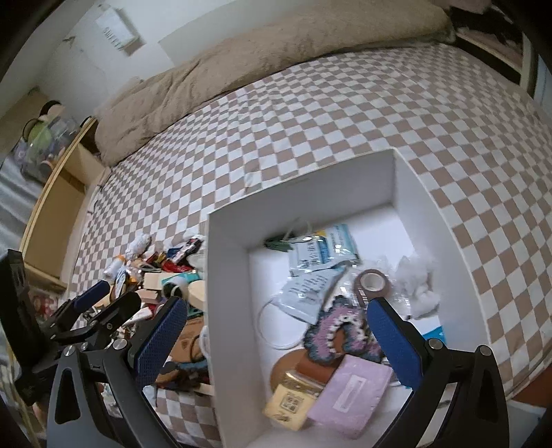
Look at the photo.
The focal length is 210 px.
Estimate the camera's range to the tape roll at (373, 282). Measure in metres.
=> 0.238
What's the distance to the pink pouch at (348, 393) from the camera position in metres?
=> 0.180
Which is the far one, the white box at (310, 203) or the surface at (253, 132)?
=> surface at (253, 132)
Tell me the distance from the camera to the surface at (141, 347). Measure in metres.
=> 0.061
